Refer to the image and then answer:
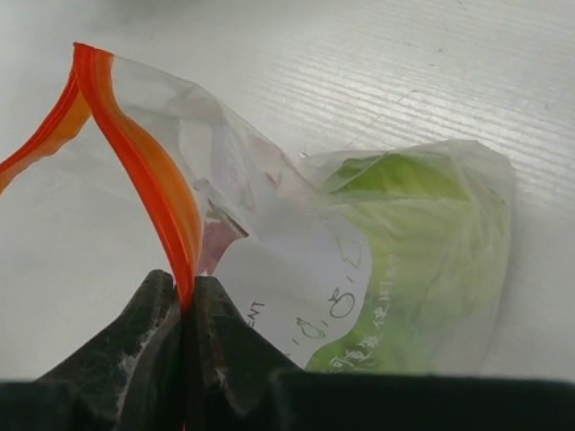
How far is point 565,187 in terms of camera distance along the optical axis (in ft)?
1.06

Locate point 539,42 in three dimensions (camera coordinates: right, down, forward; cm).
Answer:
(13.1, -9.1, 32.5)

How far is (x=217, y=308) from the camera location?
111 mm

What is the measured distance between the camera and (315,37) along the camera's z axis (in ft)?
1.21

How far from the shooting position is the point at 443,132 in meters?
0.34

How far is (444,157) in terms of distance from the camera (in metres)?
0.33

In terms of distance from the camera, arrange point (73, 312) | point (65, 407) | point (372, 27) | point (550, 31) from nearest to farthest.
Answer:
point (65, 407) → point (550, 31) → point (372, 27) → point (73, 312)

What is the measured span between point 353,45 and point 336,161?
7.2 centimetres

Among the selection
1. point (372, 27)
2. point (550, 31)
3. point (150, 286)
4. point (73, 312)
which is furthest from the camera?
point (73, 312)

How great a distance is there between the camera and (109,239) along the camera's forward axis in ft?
1.42

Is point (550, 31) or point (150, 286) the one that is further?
point (550, 31)

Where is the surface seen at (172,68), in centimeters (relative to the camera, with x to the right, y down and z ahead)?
(-8.4, -10.7, 40.7)

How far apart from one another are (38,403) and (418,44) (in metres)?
0.35

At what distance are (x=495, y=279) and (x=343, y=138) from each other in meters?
0.12

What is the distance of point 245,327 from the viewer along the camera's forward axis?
0.337ft

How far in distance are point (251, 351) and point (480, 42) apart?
0.958 feet

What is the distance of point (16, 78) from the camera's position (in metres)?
0.46

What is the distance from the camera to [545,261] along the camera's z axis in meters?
0.33

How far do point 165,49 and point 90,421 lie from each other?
401 millimetres

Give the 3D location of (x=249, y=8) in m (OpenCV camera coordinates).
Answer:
(-0.027, -0.140, 0.384)

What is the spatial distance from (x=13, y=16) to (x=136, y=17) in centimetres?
13.4

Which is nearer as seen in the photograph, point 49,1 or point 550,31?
point 550,31
